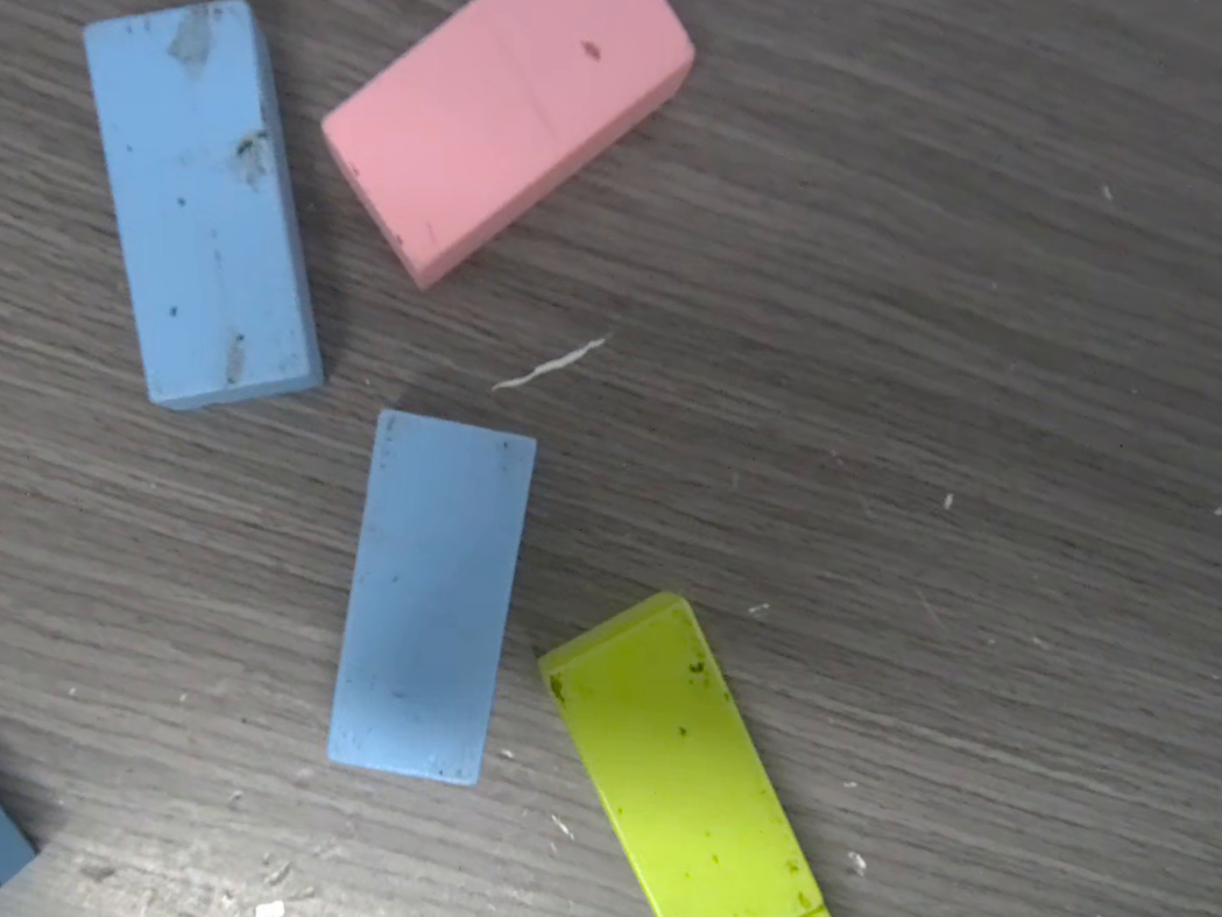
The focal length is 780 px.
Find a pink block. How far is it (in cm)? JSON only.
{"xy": [567, 51], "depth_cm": 12.9}
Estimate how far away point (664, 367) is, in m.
0.15
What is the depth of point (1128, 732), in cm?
15.7
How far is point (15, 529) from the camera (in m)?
0.15
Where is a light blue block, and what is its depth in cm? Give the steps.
Location: (178, 65)
Edge pixels: (116, 220), (289, 189)
Span in the image = √((289 − 116)² + (220 − 189)²) = 176 px
Real span ≈ 2.9 cm
Depth = focal length × real span ÷ span in the image = 780 × 2.9 ÷ 176 = 12.9 cm
